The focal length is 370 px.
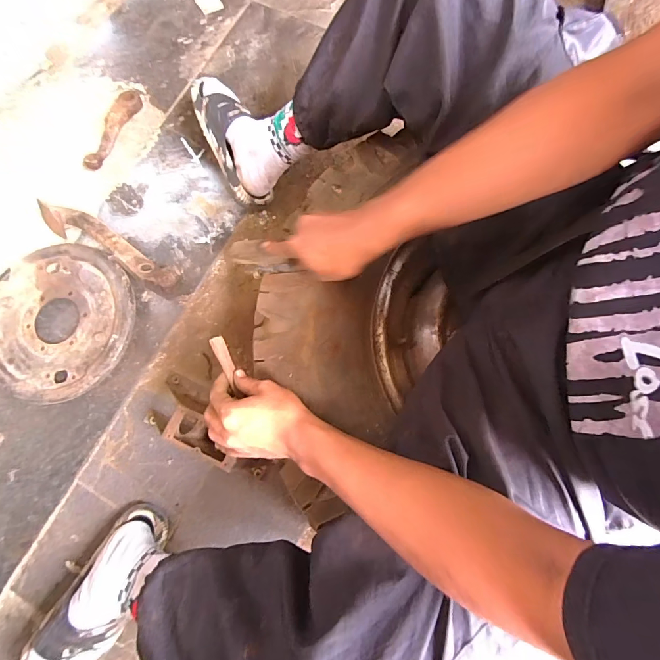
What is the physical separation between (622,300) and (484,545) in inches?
8.19

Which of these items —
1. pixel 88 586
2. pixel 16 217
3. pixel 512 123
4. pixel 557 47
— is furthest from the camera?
pixel 16 217

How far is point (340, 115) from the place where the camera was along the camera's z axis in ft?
1.727

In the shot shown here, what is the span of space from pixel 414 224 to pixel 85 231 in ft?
2.236

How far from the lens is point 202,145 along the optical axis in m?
0.804

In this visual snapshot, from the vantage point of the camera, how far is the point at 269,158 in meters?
0.659

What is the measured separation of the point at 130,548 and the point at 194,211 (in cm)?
60.1

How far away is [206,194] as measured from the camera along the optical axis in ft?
2.547

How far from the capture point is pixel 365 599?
32.2 cm

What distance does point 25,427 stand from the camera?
2.197 ft

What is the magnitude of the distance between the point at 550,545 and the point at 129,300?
71.5 centimetres

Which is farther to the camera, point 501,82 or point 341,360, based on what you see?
point 341,360

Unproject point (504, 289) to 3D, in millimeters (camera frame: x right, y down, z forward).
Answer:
(191, -45, 404)

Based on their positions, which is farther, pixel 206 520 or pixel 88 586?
pixel 206 520

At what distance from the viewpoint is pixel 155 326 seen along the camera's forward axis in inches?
28.41

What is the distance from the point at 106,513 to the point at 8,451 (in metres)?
0.205

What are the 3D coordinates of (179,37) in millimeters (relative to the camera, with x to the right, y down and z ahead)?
(-347, -678, 865)

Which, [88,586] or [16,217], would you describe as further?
[16,217]

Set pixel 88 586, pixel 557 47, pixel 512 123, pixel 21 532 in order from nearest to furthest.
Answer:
pixel 512 123 → pixel 557 47 → pixel 88 586 → pixel 21 532

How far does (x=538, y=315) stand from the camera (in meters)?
0.363

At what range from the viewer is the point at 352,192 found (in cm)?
56.0

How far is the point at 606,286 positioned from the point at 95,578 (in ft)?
2.283

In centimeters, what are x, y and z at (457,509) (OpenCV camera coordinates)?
(10.1, 14.1, 29.6)
